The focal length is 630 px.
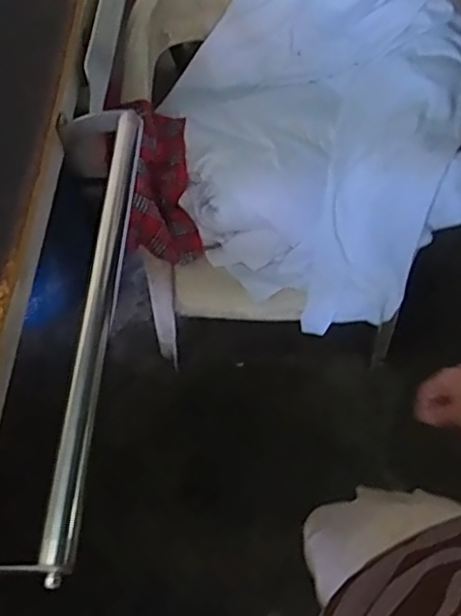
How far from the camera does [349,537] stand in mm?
698

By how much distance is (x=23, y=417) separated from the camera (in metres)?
1.36

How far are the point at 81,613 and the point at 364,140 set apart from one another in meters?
0.98

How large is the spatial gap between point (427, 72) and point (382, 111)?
93mm

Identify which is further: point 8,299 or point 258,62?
point 258,62

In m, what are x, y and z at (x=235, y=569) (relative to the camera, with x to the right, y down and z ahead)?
(0.010, 0.514, 1.276)

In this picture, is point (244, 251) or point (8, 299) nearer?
point (8, 299)

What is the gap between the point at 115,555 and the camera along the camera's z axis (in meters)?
1.21

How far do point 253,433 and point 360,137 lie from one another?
2.316 ft

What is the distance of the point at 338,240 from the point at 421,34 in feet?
1.20

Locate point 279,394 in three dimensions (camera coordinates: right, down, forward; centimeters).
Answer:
(11.4, 20.0, 147.3)

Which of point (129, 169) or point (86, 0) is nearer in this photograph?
point (129, 169)

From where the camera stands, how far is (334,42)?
1098 millimetres

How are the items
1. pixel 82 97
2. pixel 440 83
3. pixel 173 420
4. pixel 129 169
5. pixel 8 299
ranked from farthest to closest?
pixel 173 420
pixel 440 83
pixel 82 97
pixel 129 169
pixel 8 299

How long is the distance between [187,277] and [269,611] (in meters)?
0.67

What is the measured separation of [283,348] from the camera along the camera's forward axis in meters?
1.49

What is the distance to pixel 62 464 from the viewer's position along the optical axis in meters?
0.55

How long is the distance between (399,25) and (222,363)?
31.71 inches

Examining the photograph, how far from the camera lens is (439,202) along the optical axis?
1.03m

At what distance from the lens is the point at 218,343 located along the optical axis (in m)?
1.48

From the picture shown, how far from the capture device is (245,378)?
4.829 ft

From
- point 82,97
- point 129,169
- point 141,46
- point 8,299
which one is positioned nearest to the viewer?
point 8,299

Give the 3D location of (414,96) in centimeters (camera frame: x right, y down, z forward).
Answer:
(29.9, -34.6, 100.1)
